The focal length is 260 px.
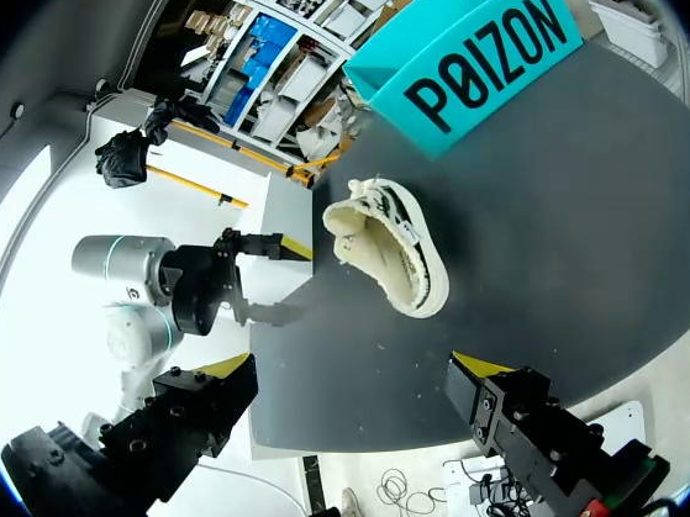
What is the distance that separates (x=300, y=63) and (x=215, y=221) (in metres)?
1.468

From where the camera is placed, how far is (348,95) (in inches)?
61.71

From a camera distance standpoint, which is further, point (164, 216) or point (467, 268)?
point (164, 216)

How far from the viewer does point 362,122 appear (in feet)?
5.588

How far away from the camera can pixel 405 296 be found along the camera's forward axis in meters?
0.321

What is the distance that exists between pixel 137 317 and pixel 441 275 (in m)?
0.421

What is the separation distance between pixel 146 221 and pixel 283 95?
5.062 feet

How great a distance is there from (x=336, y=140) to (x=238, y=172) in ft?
3.198

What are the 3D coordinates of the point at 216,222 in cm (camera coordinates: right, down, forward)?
(-99.8, -28.4, 184.5)

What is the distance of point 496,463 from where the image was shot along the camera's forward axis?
1.885 feet

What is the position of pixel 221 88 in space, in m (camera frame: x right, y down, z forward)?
(-1.345, -1.848, 2.145)

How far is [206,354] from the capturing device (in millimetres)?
1402

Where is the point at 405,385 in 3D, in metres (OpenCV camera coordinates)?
(0.080, 0.170, 0.314)

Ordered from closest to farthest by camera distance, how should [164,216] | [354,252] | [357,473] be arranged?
[354,252] < [357,473] < [164,216]

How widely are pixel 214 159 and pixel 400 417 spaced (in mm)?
2373

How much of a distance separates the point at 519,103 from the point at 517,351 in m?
0.352

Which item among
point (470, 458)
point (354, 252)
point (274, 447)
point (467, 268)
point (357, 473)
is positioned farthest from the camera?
point (357, 473)

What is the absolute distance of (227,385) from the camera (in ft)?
0.267

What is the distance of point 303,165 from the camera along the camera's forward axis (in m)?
2.212

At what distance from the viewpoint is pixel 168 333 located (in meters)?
0.335

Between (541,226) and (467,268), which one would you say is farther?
(467,268)

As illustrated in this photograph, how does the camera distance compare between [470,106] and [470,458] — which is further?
[470,458]

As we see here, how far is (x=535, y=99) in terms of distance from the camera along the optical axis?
0.837ft
